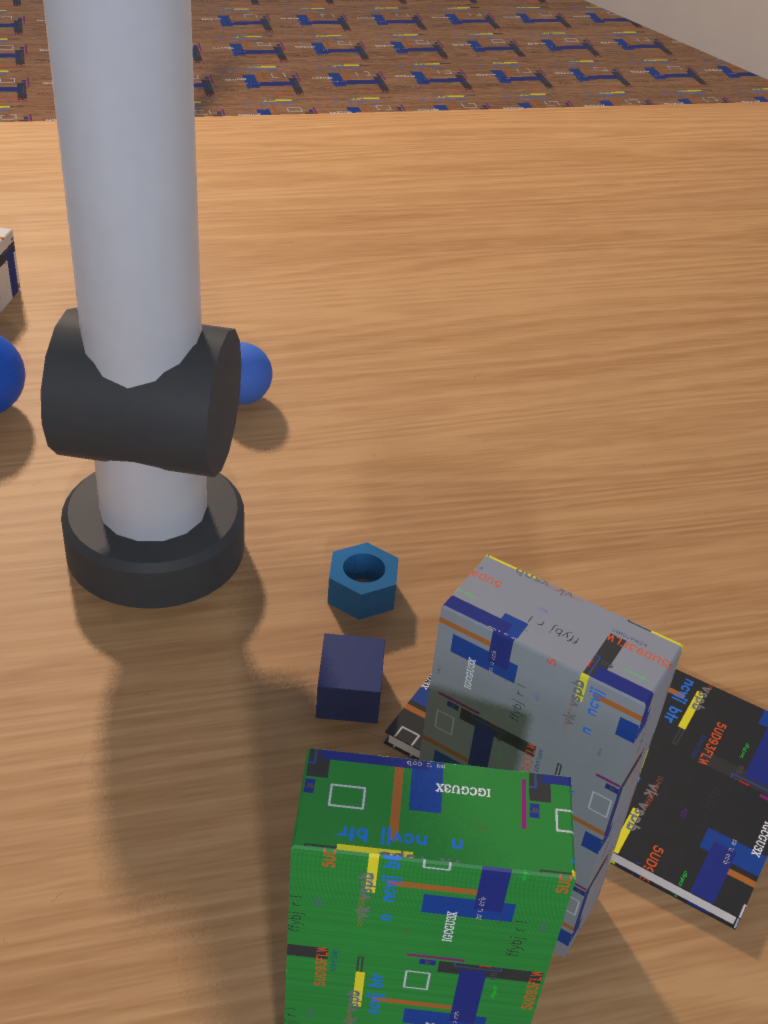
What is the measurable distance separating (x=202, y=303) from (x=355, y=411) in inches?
7.05

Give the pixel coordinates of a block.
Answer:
[350, 678]

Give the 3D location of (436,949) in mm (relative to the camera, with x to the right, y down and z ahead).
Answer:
(17, 146, 401)

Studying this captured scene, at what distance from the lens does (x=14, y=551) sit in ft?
2.327

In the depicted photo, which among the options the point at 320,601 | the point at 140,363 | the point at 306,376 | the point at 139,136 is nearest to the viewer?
the point at 139,136

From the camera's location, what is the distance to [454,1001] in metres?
0.422

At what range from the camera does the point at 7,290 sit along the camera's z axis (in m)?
0.909

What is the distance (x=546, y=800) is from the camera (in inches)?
15.36

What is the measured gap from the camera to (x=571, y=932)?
52.2cm

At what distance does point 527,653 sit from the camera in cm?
44.4

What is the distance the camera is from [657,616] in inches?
27.84

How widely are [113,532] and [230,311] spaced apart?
1.004 feet

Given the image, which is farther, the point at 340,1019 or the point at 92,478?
the point at 92,478

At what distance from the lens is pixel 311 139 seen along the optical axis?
118.6 cm

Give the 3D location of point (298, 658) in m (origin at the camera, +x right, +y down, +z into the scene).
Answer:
(-0.047, 0.080, 0.661)

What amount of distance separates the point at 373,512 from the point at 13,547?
219mm

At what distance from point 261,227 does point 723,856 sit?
2.218 ft

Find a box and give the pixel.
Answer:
(549,703)

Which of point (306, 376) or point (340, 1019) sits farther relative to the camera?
point (306, 376)
